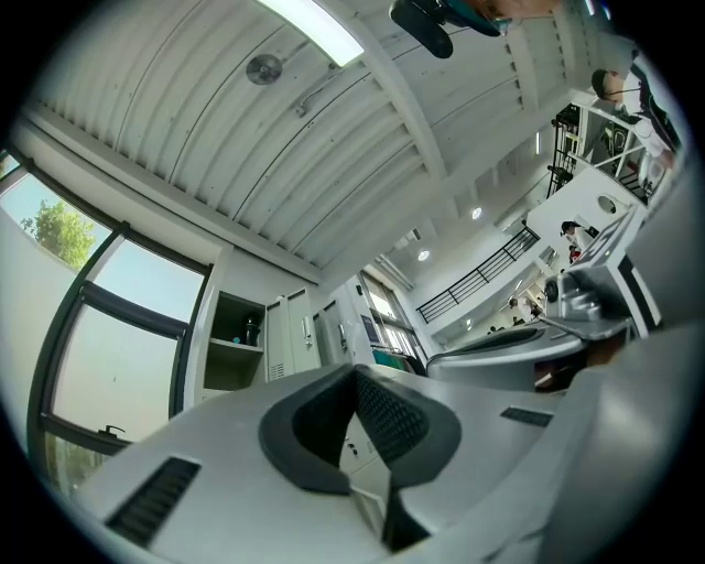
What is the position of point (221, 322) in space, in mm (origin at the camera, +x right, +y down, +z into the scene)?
(-657, 223, 718)

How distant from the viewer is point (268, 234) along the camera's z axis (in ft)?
5.295

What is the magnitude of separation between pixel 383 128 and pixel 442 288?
6.287m

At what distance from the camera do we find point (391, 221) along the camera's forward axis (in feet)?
5.575

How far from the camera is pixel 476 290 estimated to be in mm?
5499

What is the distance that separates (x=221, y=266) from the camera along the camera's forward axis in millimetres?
1150

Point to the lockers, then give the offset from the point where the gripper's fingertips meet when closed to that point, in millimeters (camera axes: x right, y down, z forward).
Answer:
(275, 340), offset (-349, 232, 593)

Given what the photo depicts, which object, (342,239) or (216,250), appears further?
(342,239)

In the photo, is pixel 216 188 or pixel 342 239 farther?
pixel 342 239

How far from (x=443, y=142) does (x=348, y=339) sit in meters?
2.008

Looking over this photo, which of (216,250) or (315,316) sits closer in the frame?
(315,316)

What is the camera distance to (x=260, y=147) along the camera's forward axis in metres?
1.011

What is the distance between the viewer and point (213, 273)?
106.4cm

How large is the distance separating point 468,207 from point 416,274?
10.833ft

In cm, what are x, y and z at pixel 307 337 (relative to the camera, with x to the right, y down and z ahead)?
(-16.5, 23.0, 62.0)

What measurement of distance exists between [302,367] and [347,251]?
5.190ft

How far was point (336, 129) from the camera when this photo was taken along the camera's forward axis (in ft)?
3.515

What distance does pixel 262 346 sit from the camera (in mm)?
719
